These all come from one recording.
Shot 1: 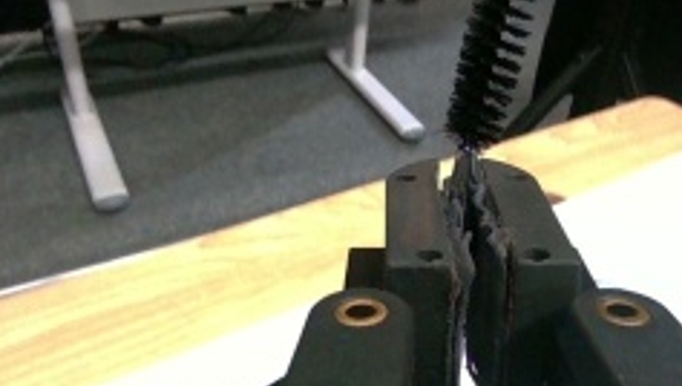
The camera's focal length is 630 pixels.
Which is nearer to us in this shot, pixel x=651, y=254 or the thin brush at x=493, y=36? The thin brush at x=493, y=36.
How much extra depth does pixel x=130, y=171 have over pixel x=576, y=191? 102.4 cm.
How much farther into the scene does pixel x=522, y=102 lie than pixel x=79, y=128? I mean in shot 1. 27.9 cm.
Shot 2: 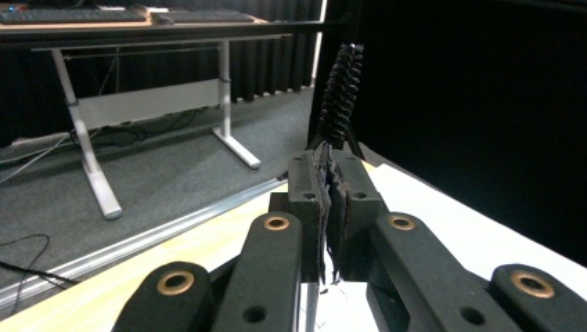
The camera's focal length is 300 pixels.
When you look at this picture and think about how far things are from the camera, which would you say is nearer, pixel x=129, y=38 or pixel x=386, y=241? Pixel x=386, y=241.
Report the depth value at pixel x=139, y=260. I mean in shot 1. 38.8 cm.
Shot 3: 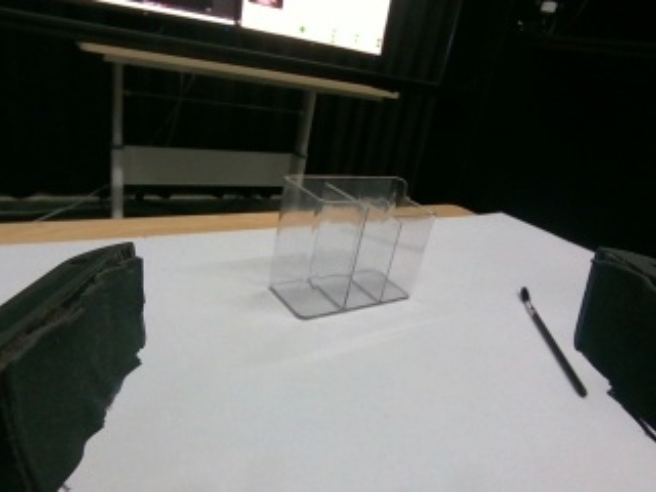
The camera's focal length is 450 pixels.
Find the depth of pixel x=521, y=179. 143.3 cm.
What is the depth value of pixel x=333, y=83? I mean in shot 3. 141.4 cm.
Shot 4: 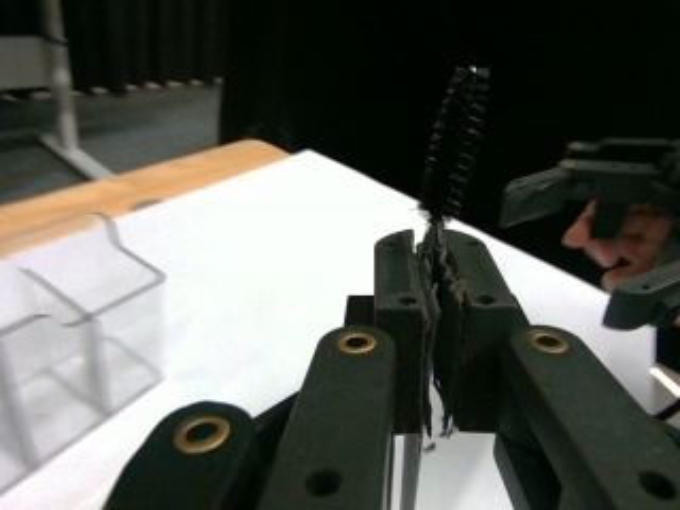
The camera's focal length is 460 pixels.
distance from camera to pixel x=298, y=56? 141.9 cm.
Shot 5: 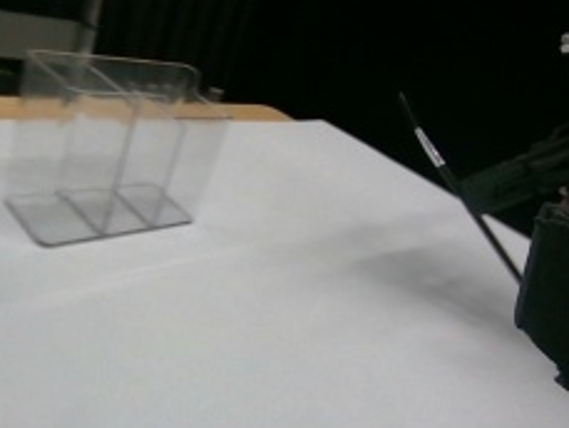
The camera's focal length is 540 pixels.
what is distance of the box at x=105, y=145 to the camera 29.7 cm.
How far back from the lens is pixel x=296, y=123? 73.7 cm.
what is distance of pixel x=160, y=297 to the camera 31.0 cm.
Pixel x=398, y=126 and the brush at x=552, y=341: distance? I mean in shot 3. 245.1 cm.
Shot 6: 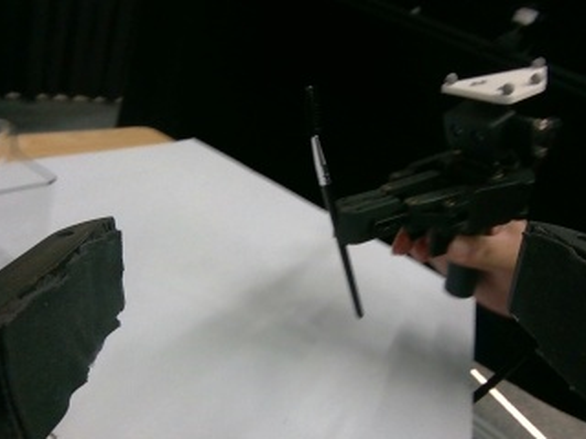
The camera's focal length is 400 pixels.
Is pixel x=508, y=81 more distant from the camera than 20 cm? Yep.
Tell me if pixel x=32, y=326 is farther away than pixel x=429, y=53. Nope.
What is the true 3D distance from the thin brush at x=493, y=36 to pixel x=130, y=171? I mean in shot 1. 148.1 cm.
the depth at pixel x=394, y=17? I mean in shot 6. 105.5 cm.
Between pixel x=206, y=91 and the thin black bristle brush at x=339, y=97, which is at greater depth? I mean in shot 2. Pixel x=206, y=91.
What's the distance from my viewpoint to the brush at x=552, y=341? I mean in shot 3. 39.5 cm.
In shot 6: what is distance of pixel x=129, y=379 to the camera 24.3 cm.
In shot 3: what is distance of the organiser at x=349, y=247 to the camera 35.1 cm.
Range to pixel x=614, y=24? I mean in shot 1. 134.4 cm.
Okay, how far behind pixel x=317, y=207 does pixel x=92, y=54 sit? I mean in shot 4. 151.7 cm.
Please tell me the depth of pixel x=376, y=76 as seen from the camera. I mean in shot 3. 135.1 cm.
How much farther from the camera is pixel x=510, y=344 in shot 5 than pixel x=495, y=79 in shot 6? 16.8 cm.
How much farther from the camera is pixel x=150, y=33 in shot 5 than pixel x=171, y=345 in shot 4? 207.9 cm.
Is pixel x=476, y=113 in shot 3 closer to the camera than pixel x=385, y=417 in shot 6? Nope.
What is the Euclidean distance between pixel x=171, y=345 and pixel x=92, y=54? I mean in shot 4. 216.3 cm.
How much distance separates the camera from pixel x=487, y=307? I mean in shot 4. 7.4 cm.
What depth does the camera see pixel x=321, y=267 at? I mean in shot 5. 41.8 cm.
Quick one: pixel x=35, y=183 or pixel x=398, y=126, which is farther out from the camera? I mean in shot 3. Pixel x=398, y=126.
